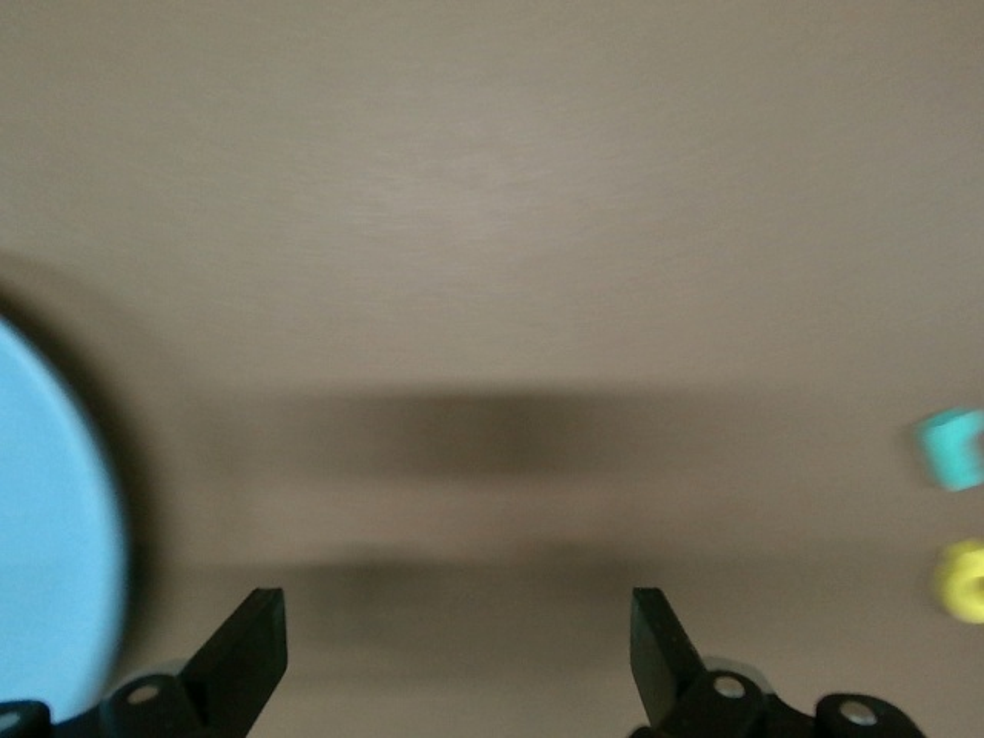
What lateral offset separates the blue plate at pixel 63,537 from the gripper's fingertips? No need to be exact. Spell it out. One hundred thirty-three millimetres left.
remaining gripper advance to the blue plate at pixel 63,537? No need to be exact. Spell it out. Thirty-one millimetres.
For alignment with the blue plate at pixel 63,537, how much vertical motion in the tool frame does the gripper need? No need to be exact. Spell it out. Six millimetres up.
